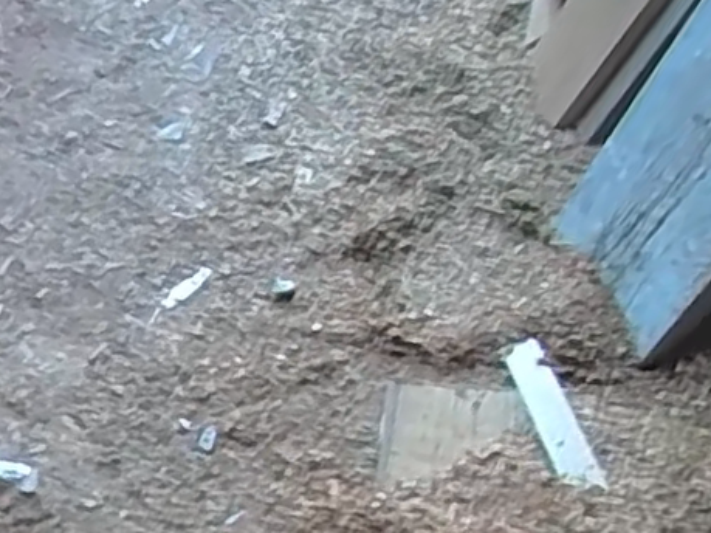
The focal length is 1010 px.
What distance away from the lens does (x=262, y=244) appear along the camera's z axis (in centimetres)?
141.5

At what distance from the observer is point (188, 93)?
1.64 metres

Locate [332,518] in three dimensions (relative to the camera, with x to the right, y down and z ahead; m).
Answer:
(-0.026, 0.283, 1.134)

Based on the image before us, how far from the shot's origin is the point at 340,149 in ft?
4.95

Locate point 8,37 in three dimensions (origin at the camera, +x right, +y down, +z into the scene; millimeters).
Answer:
(-587, -387, 1689)

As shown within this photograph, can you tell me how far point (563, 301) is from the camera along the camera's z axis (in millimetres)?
1261

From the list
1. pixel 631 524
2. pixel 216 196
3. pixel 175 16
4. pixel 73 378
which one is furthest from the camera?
pixel 175 16

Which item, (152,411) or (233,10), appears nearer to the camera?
(152,411)

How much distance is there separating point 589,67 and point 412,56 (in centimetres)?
30.4

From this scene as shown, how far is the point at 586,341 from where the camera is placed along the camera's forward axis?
1231 mm

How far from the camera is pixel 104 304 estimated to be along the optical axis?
4.454 feet

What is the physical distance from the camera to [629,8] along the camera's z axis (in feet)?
4.83

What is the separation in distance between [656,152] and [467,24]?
55.6cm

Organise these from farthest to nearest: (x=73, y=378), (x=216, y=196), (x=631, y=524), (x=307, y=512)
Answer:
1. (x=216, y=196)
2. (x=73, y=378)
3. (x=307, y=512)
4. (x=631, y=524)

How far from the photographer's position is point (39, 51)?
5.496 ft

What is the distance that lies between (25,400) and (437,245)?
58.1 cm

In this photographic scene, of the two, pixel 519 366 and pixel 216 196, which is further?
pixel 216 196

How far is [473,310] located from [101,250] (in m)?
0.53

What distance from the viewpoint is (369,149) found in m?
1.50

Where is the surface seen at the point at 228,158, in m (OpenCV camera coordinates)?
(-0.193, -0.163, 1.526)

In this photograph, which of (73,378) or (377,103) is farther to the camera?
(377,103)

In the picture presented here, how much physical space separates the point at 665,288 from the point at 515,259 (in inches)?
8.73

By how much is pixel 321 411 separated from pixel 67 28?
34.81 inches
